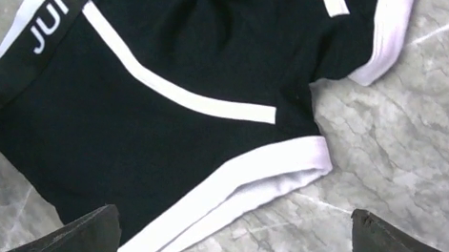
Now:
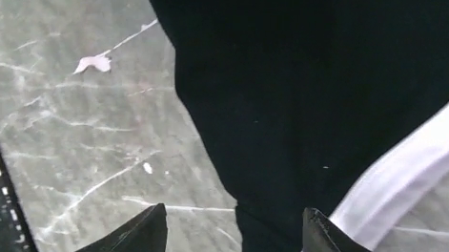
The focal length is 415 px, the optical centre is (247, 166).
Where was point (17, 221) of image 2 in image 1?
out of view
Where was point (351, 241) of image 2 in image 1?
on the gripper
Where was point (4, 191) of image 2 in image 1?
out of view
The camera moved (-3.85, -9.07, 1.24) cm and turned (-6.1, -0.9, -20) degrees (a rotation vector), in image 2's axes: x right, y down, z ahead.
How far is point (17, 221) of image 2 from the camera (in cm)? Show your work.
Same point in image 1: out of view, so can't triangulate
Depth by eye ≈ 34.3 cm
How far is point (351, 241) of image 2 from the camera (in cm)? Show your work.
Same point in image 1: it moves with the camera, so can't triangulate
Depth by eye ≈ 10.8 cm
